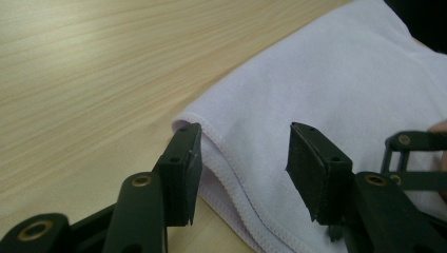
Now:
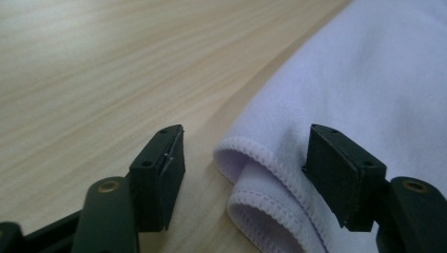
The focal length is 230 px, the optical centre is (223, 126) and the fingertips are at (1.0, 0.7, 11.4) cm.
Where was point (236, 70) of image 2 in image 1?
[204, 77]
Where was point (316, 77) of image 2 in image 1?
[262, 76]
